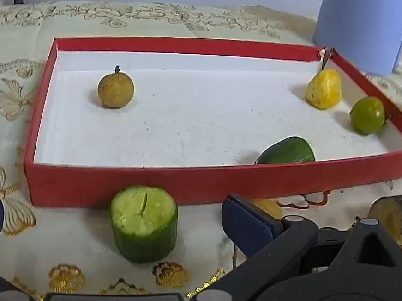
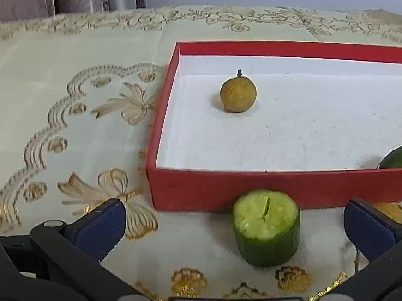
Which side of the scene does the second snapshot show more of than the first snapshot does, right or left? Left
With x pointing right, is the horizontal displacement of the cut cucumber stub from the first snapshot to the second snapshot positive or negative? Positive
